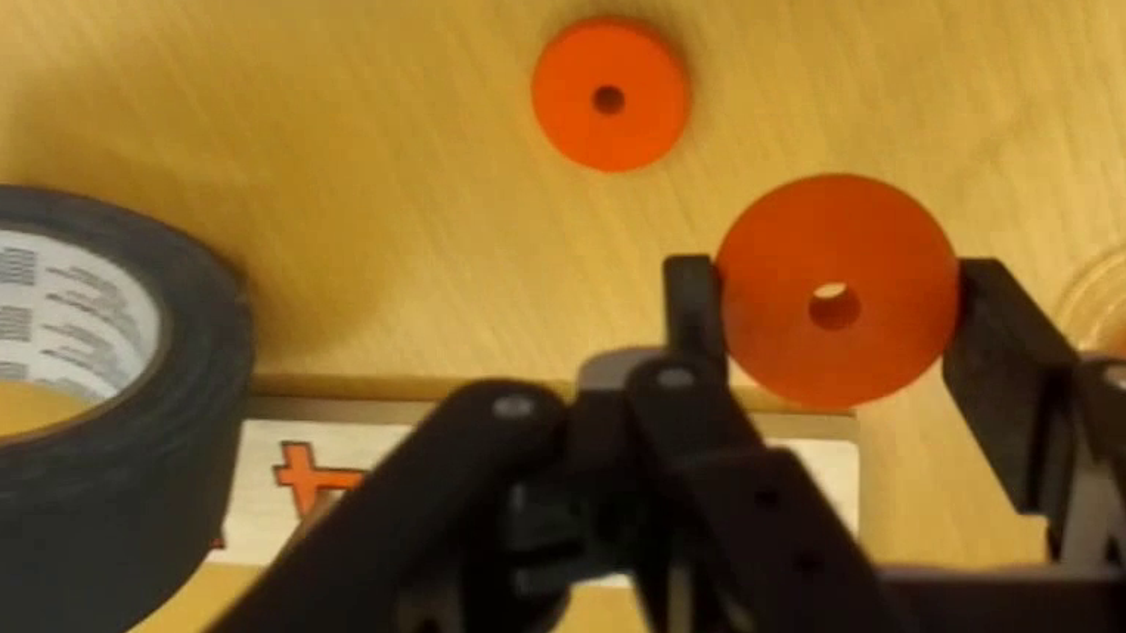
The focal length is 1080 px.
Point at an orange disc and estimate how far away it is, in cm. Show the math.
Position in the image: (836, 258)
Edge pixels: (826, 175), (854, 405)
Size in pixels = √((854 − 826)² + (405 − 175)²) = 232 px
True size ≈ 3.5 cm
Depth = focal length × true size / size in pixels = 1080 × 3.5 / 232 = 16.3 cm
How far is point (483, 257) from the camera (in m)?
0.284
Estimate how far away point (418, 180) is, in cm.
27.8
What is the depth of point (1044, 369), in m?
0.133
